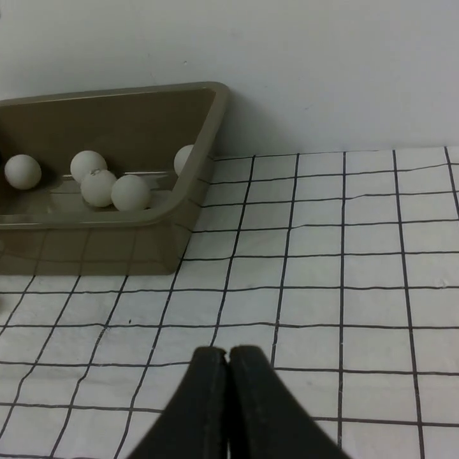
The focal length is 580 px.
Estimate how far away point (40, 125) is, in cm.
64.8
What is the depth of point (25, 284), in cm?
54.7
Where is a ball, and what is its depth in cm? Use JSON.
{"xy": [87, 161], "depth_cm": 62.5}
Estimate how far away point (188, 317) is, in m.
0.469
